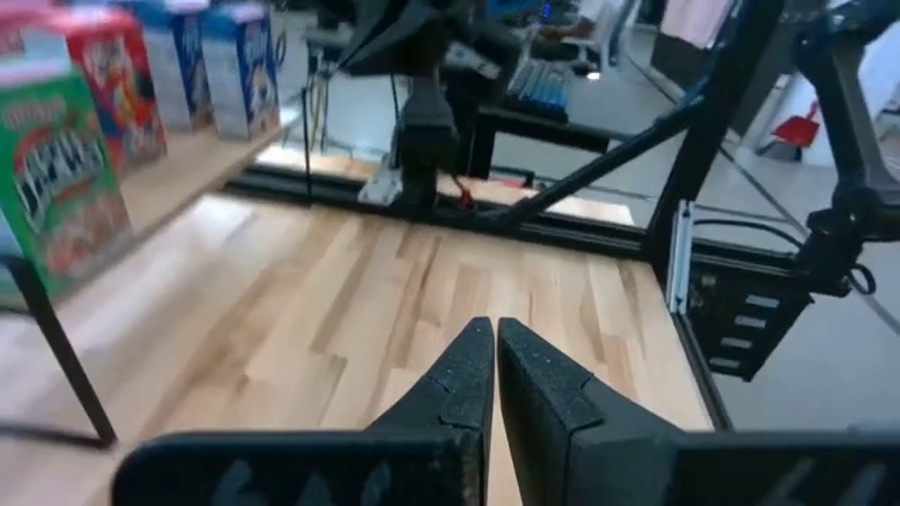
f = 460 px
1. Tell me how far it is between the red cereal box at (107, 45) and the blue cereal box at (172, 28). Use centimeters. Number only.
10.1
